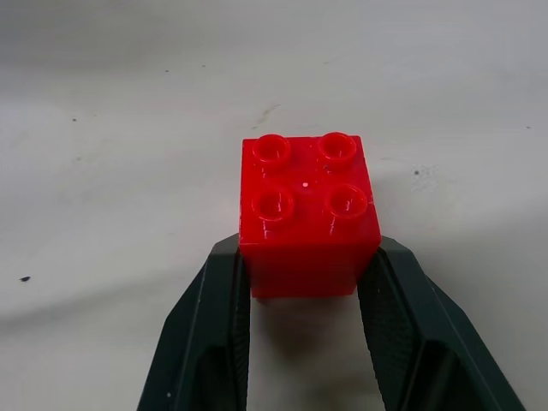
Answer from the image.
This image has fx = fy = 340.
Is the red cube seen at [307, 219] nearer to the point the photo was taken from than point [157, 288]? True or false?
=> true
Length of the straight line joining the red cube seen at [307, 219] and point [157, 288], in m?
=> 0.056 meters
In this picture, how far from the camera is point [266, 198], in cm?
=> 7.6 centimeters
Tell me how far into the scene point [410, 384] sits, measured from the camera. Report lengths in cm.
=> 6.3 centimeters
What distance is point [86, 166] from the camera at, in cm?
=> 13.3 centimeters
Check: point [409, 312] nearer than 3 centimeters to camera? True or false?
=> false
